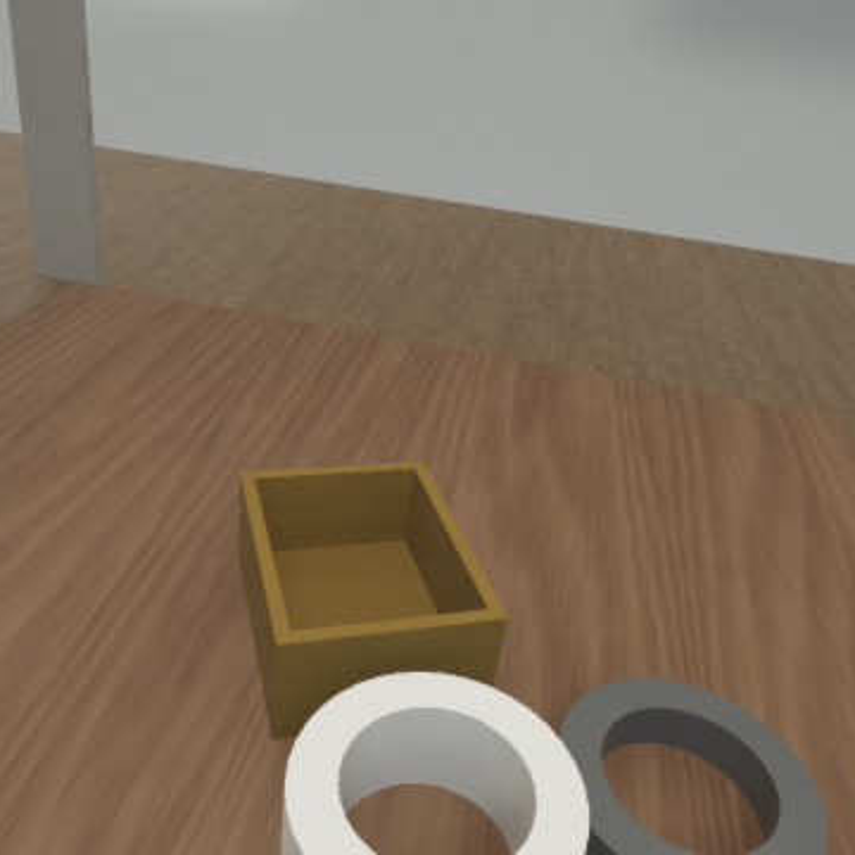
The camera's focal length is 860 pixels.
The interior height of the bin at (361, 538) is 5.2cm.
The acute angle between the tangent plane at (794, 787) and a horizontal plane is 0 deg.
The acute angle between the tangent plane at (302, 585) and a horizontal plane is 0 deg.
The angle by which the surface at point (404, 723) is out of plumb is 1 deg.
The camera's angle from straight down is 61 deg.
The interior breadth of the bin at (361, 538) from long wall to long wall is 9.3cm.
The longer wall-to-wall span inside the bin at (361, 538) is 12.2cm.
